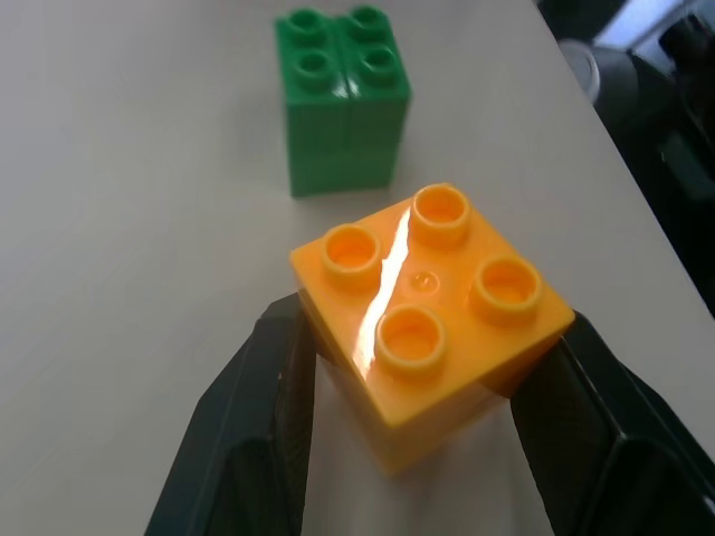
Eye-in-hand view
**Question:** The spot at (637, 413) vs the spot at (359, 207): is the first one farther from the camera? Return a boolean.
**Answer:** False

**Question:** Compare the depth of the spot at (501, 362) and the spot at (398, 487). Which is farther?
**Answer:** The spot at (398, 487)

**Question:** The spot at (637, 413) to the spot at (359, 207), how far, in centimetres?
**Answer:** 8.7cm

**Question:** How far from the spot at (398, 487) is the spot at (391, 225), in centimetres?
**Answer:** 5.4cm

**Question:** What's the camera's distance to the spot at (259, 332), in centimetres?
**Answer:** 7.8cm

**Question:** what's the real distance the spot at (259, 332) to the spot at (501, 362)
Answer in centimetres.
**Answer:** 4.1cm

